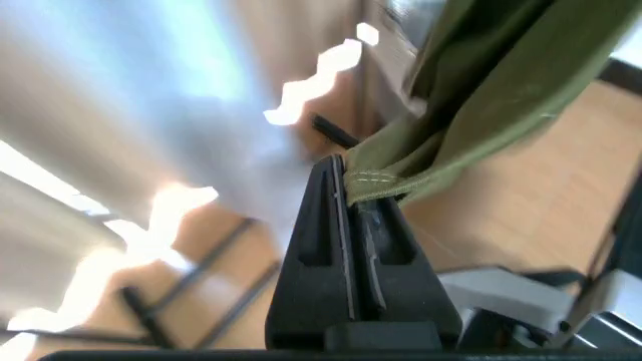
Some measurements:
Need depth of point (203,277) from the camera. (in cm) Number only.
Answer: 88.5
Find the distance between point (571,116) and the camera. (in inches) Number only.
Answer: 40.4
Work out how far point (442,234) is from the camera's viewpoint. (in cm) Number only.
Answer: 88.8
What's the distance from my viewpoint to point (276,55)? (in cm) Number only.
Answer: 84.0
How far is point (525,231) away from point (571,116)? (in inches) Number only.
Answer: 17.9
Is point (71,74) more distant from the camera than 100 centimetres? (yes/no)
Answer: No
